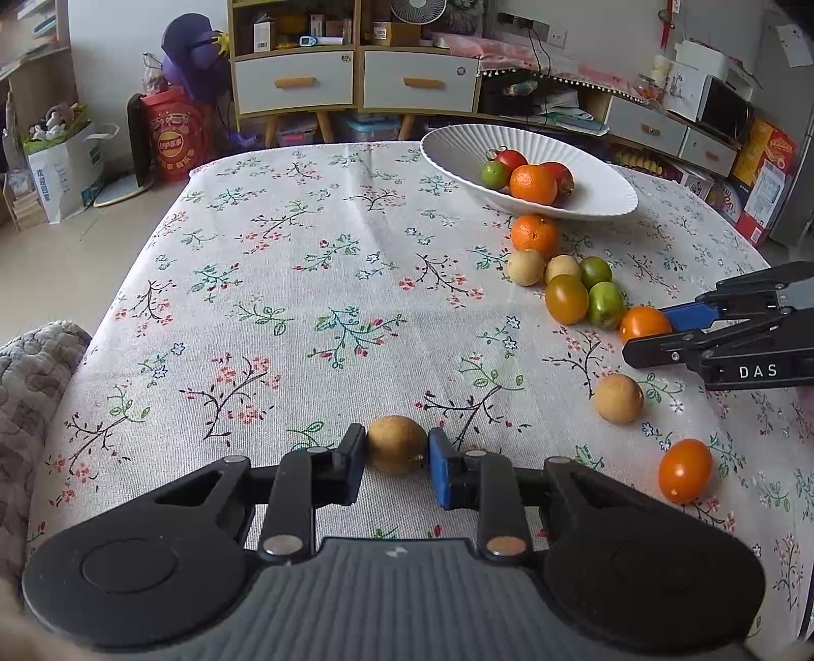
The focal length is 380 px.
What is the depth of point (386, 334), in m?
0.210
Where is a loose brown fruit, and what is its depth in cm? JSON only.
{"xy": [618, 399], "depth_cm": 16.5}
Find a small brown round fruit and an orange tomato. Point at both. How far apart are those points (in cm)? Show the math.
Small brown round fruit: at (397, 438), depth ≈ 14.1 cm
Orange tomato: at (685, 471), depth ≈ 13.3 cm
Gap across the image ≈ 13.8 cm
Depth gap = 14.1 - 13.3 = 0.8 cm
Total distance = sqrt(gap across the image^2 + depth gap^2) = sqrt(13.8^2 + 0.8^2) = 13.8 cm
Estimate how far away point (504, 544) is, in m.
0.060
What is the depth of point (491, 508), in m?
0.074
